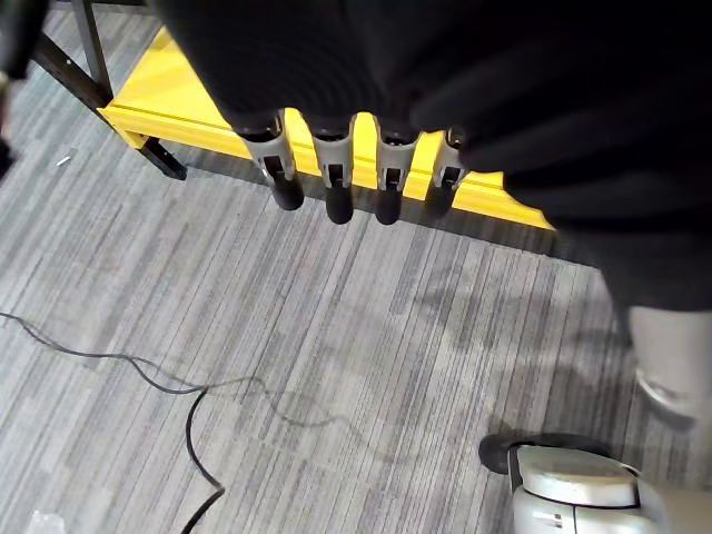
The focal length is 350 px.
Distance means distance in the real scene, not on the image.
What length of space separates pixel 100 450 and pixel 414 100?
88.0 centimetres

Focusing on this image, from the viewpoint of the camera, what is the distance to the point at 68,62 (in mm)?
523

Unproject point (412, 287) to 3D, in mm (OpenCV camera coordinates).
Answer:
(91, 2, 652)

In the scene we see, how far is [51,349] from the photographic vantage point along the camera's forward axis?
762mm

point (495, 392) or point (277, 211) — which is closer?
point (495, 392)

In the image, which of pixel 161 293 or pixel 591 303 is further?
pixel 161 293

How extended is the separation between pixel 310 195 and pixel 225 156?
0.808 ft

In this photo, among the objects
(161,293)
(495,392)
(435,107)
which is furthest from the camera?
(161,293)

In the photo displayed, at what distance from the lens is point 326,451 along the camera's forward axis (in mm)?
605

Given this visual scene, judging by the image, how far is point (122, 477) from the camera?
65.7cm

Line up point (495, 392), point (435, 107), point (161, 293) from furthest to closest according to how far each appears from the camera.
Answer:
point (161, 293) > point (495, 392) > point (435, 107)

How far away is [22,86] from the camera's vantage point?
1036 mm

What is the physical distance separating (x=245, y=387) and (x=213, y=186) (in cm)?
45.9

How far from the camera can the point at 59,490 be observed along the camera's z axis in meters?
0.675

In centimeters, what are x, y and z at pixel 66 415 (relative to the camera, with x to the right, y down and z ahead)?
(-61.0, 26.5, 71.5)

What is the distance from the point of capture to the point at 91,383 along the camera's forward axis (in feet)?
2.370

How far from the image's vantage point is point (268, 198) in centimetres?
76.3

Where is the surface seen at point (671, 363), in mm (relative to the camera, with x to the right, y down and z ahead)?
(77, 19, 87)

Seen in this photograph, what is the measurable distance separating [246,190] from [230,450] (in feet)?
1.745

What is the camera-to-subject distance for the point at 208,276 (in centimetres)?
73.9

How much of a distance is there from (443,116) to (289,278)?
2.164 ft

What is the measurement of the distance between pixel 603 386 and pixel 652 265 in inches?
23.89

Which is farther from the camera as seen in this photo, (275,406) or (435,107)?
(275,406)
